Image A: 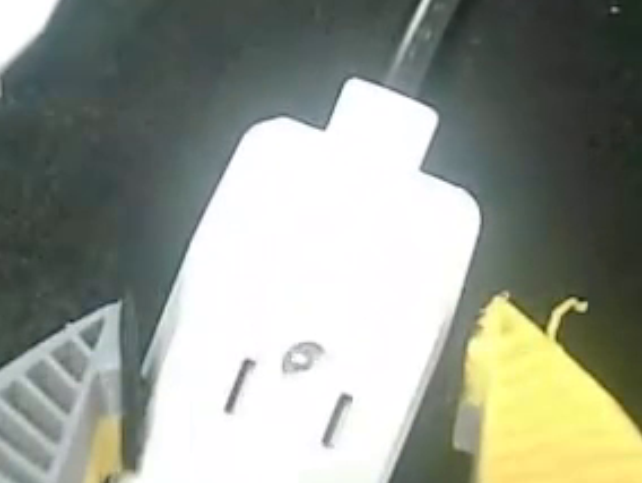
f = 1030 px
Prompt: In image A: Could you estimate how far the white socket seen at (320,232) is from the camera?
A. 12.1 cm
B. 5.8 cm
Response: A

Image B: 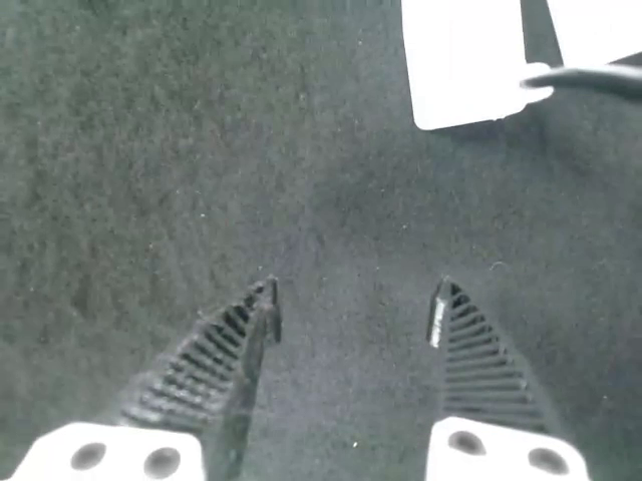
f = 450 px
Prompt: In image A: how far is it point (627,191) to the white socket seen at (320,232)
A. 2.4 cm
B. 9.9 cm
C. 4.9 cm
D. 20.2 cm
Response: C

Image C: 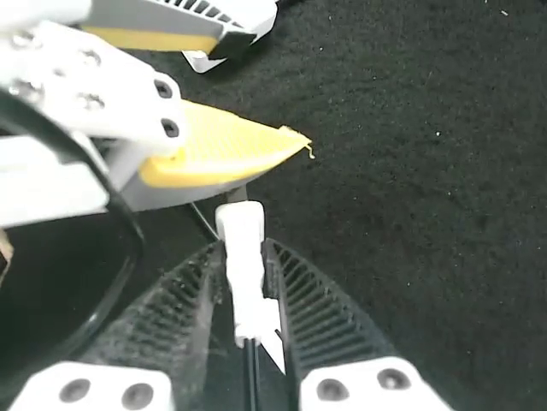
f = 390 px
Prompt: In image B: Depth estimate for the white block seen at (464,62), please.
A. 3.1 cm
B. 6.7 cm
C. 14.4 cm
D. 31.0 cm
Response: C

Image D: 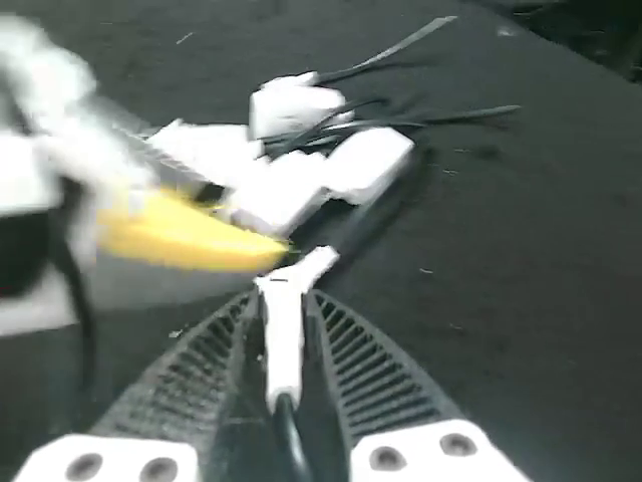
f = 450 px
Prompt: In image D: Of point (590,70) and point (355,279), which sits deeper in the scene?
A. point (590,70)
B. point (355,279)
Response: A

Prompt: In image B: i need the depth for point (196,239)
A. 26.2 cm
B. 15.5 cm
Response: B

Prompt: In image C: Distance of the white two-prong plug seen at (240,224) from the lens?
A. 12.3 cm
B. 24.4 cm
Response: A

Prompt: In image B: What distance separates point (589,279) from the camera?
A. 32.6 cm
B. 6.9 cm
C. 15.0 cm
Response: C

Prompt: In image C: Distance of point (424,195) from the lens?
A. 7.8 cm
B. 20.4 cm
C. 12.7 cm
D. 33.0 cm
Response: B

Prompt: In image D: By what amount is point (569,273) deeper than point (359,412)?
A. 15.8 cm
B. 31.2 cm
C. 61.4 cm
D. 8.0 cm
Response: A

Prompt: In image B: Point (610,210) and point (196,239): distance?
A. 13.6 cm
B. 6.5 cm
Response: A

